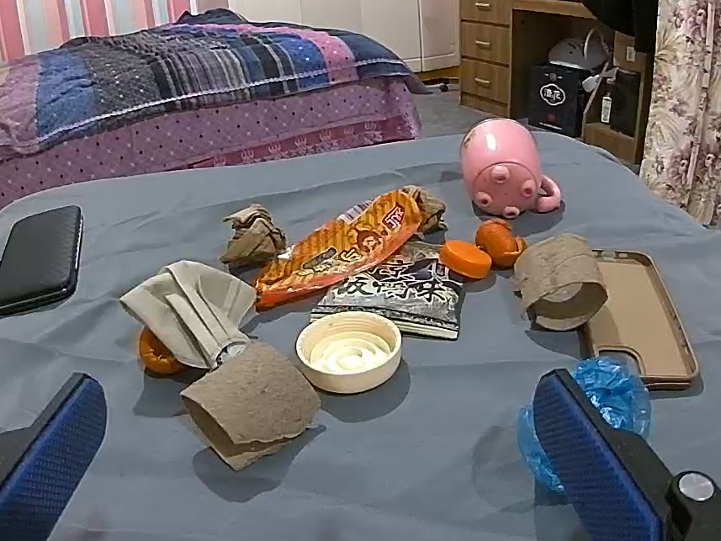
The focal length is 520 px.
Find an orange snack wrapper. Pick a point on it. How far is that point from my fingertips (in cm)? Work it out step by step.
Where the fingertips would meet: pixel (314, 369), depth ≈ 13.1 cm
Orange snack wrapper: pixel (365, 234), depth ≈ 40.6 cm
Ahead = object depth − fingertip depth = 40.6 − 13.1 = 27.5 cm
Right of the fingertips ≈ 3.9 cm
Down from the fingertips ≈ -3.4 cm
Distance = √(ahead² + right² + down²) = √(27.5² + 3.9² + (-3.4)²) = 28.0 cm
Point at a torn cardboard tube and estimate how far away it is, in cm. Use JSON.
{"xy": [557, 276], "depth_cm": 30.4}
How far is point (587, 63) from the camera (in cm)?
206.9
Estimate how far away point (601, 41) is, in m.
1.943
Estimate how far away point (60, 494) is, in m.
0.083
